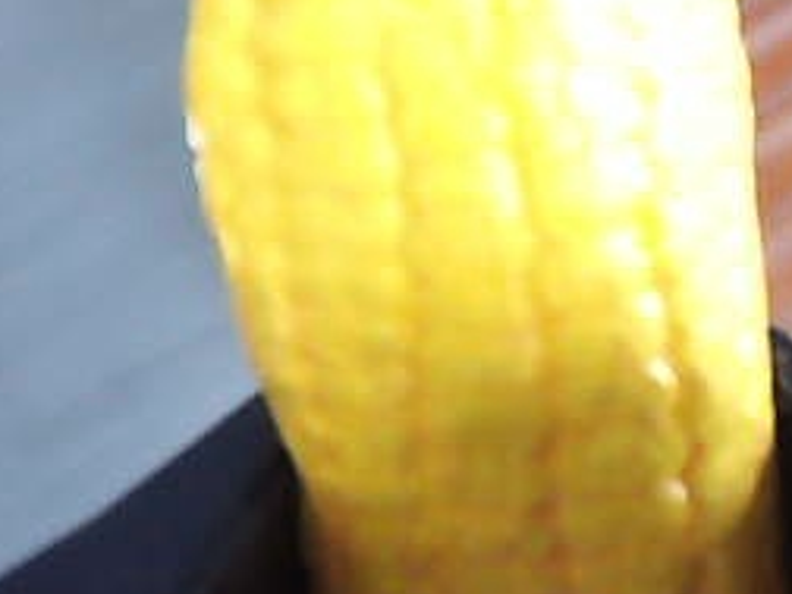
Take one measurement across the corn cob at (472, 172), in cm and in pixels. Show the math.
Physical size ≈ 3.9 cm
Edges: (203, 202), (752, 141)
Apparent size = √((752 − 203)² + (202 − 141)²) = 552 px
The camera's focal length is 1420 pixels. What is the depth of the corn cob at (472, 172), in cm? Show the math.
Depth = focal length × physical size / apparent size = 1420 × 3.9 / 552 = 10.0 cm
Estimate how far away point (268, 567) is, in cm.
9.6
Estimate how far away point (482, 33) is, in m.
0.093
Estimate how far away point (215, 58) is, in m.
0.097
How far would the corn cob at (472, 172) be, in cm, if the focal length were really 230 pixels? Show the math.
Depth = focal length × physical size / apparent size = 230 × 3.9 / 552 = 1.6 cm
